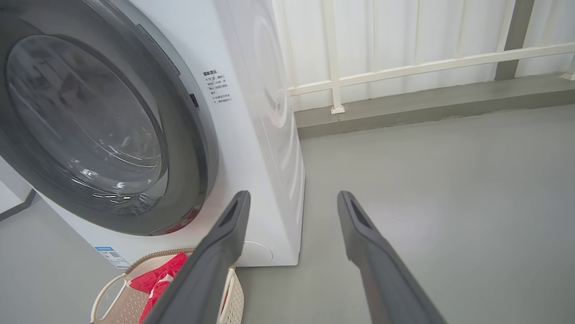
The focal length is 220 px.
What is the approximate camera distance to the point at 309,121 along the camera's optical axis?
3.769 ft

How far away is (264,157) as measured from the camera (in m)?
0.392

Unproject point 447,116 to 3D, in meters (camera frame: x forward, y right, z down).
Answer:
(1.021, 0.772, -0.212)

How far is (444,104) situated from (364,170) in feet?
1.811

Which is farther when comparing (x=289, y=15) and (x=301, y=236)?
(x=289, y=15)

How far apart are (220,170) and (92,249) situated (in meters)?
0.822

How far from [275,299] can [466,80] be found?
4.522 ft

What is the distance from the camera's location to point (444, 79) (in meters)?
1.133

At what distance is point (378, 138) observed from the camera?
1.024m

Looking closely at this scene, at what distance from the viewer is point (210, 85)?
323 millimetres

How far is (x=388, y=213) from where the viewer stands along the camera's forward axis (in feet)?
2.185

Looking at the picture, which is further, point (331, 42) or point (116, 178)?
point (331, 42)

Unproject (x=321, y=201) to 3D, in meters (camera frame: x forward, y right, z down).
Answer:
(0.764, 0.126, 0.139)

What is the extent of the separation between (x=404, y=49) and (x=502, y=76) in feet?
1.810

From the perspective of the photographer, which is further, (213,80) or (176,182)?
(176,182)

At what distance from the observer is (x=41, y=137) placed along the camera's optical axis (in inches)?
16.56

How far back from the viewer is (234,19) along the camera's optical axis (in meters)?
0.320

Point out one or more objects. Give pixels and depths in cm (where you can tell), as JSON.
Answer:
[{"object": "white railing", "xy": [404, 67], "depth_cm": 102.5}, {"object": "basket", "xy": [107, 292]}, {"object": "washing machine door", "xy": [189, 148], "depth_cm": 33.2}]
